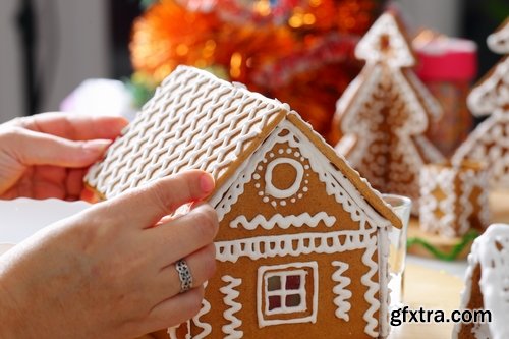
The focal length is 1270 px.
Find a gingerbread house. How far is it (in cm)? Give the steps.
Location: (263, 213)
Endpoints: (156, 94), (379, 335)
Size in the image = √((379 - 156)² + (335 - 94)²) = 328 px
True size ≈ 18.1 cm
Depth = focal length · true size / size in the image = 1270 · 18.1 / 328 = 70.1 cm
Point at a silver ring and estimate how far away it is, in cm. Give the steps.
Location: (183, 275)
Endpoints: (181, 259), (187, 290)
Size in the image = √((187 - 181)² + (290 - 259)²) = 32 px
True size ≈ 1.7 cm
Depth = focal length · true size / size in the image = 1270 · 1.7 / 32 = 67.5 cm
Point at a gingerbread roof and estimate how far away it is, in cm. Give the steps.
Location: (204, 136)
Endpoints: (121, 136), (381, 198)
Size in the image = √((381 - 121)² + (198 - 136)²) = 267 px
True size ≈ 15.5 cm
Depth = focal length · true size / size in the image = 1270 · 15.5 / 267 = 73.7 cm
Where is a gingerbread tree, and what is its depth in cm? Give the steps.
Location: (388, 112)
Endpoints: (380, 16), (392, 191)
Size in the image = √((392 - 380)² + (191 - 16)²) = 175 px
True size ≈ 14.5 cm
Depth = focal length · true size / size in the image = 1270 · 14.5 / 175 = 105.2 cm
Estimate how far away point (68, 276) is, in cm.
64.6
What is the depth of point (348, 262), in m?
0.710
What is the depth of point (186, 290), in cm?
66.9
